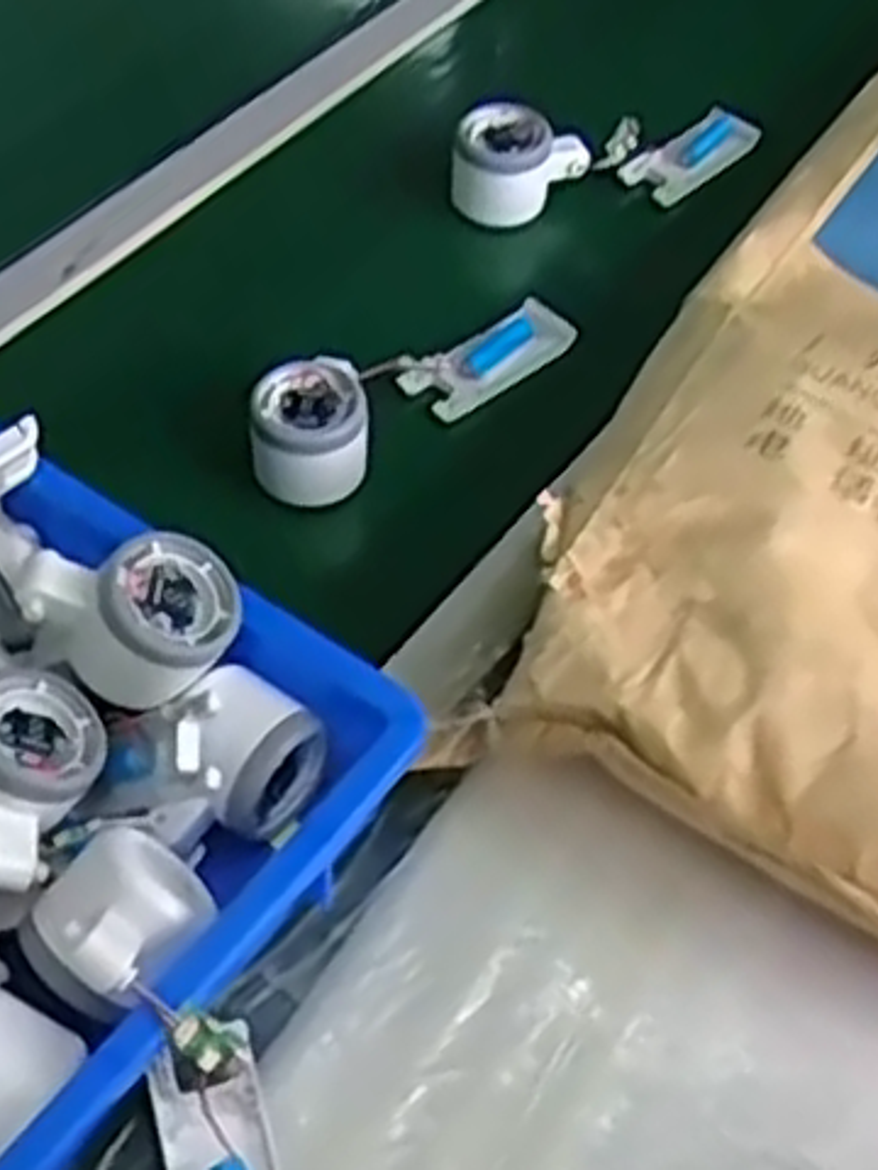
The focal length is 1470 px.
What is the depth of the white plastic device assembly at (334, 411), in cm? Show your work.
Opposite edges: (257, 483), (537, 298)
Actual size ≈ 18.1 cm
Apparent size = sqrt((537 - 257)^2 + (483 - 298)^2) = 336 px
Distance from the camera = focal length * actual size / apparent size = 1470 * 18.1 / 336 = 79.2 cm
